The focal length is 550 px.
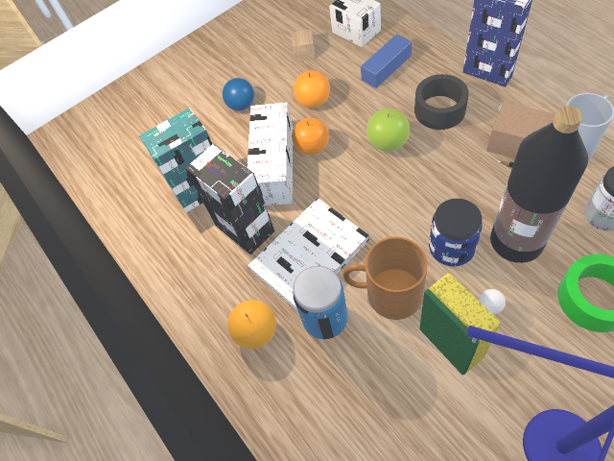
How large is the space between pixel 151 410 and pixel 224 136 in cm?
74.6

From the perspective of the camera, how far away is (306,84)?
1.081m

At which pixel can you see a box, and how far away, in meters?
[515,128], 0.969 meters

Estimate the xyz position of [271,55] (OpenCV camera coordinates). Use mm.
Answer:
(-81, -393, 1231)

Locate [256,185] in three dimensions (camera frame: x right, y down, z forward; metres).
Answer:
(-0.080, -0.071, 0.868)

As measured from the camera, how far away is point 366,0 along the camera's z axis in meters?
1.174

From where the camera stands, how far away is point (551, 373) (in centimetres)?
81.5

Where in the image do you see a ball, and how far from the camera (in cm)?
(493, 301), 84.1 cm

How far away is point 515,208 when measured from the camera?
79.7cm

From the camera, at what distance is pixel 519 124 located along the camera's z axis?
972 mm

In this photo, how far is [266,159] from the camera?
98.7cm

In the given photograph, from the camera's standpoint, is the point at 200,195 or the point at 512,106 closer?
the point at 200,195

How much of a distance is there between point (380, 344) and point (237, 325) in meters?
0.228

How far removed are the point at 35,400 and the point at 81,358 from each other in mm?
161

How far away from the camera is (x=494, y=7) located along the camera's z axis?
97.0cm

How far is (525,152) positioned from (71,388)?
1.372m

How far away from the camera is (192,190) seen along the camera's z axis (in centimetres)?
100.8

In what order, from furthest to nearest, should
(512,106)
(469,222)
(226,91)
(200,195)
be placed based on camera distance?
(226,91) → (512,106) → (200,195) → (469,222)

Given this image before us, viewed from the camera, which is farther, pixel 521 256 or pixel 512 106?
pixel 512 106
